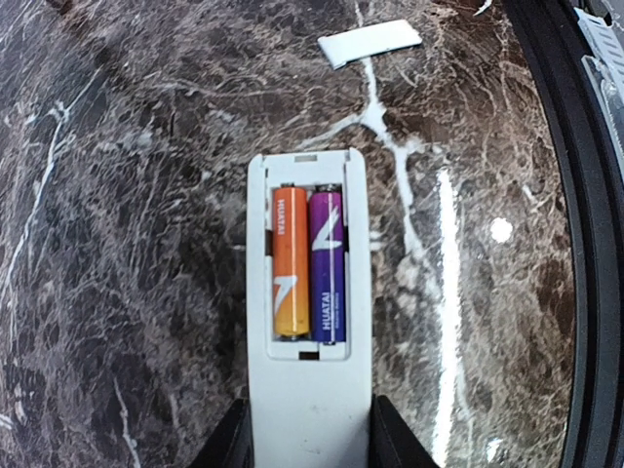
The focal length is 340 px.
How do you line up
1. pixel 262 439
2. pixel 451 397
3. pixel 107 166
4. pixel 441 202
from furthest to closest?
1. pixel 107 166
2. pixel 441 202
3. pixel 451 397
4. pixel 262 439

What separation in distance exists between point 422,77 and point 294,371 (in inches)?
6.75

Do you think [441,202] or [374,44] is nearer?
[441,202]

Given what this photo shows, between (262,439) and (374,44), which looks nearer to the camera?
(262,439)

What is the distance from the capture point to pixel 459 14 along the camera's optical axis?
185mm

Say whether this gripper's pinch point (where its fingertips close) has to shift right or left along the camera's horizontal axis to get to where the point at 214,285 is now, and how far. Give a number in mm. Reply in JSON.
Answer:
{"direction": "left", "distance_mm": 45}

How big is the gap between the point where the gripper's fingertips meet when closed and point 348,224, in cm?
5.8

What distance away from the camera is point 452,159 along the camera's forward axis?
6.27 inches

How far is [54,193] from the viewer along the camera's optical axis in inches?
7.02

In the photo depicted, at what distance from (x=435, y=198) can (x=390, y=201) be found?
23 mm

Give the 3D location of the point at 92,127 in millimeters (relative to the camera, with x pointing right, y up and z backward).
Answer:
(-144, 73, -188)

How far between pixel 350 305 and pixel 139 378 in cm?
12.4

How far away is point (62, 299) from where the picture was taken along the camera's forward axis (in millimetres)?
160

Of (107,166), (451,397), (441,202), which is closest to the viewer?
(451,397)

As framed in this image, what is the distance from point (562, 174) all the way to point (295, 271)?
6.64 inches

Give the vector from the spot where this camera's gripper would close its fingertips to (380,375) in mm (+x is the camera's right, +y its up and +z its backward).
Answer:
(32, -9, -46)

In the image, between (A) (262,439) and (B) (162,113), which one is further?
(B) (162,113)

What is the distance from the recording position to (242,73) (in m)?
0.18

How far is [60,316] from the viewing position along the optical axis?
0.16 metres

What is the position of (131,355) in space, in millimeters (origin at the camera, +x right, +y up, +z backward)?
(-89, -62, -149)

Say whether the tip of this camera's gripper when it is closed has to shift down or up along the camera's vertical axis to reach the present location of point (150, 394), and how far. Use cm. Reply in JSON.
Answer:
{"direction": "down", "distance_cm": 2.6}

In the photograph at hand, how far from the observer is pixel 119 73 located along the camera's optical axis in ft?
0.65

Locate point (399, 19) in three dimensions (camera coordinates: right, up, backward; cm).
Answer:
(6.3, 14.1, -18.2)

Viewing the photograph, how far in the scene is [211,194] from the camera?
166 millimetres

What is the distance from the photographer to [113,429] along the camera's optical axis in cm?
14.0

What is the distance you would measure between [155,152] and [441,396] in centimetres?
19.7

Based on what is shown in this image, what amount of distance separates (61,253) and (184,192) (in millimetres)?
91
